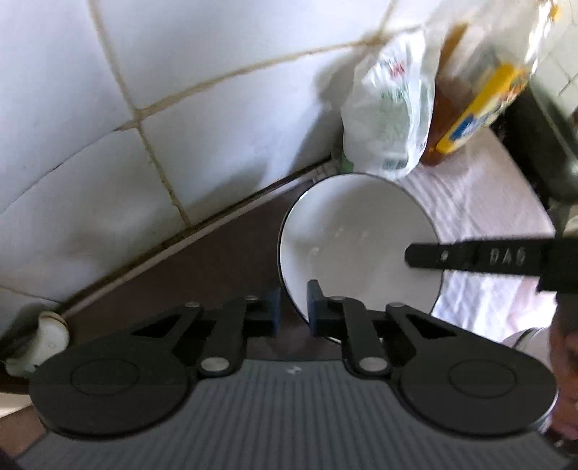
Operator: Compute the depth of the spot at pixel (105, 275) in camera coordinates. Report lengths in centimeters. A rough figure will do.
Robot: The distance from the camera to the spot at pixel (105, 275) is 18 cm.
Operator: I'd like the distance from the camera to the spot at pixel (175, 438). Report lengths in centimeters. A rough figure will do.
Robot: The estimated depth of the spot at pixel (175, 438) from the camera is 3 cm.
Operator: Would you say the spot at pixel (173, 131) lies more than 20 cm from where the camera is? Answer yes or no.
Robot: No.
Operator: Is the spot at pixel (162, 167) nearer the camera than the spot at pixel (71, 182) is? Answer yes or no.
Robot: No.
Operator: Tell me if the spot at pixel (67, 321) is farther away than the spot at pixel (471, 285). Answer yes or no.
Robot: No.
